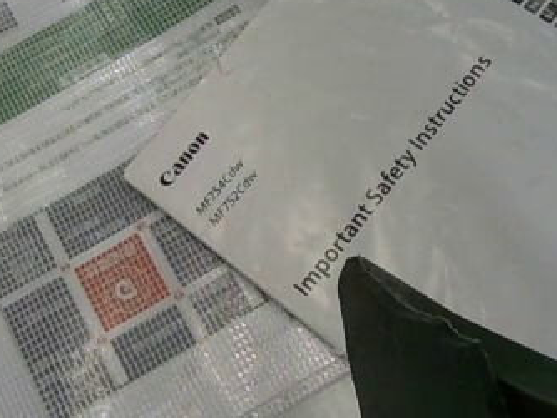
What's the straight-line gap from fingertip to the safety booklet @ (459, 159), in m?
0.181
